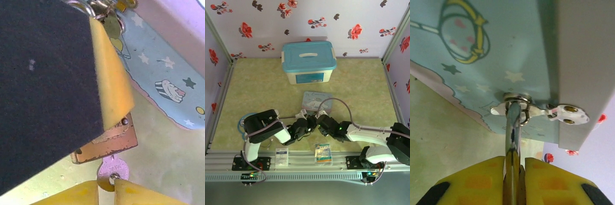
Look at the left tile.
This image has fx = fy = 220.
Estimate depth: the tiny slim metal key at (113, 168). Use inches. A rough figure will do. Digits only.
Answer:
4
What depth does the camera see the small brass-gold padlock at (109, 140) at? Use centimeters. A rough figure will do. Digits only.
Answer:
9
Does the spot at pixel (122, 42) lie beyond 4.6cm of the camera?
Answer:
Yep
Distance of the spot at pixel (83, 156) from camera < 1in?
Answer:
Nope
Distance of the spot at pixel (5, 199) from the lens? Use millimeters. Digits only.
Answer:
119
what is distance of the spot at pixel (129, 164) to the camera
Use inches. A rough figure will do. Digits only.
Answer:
5
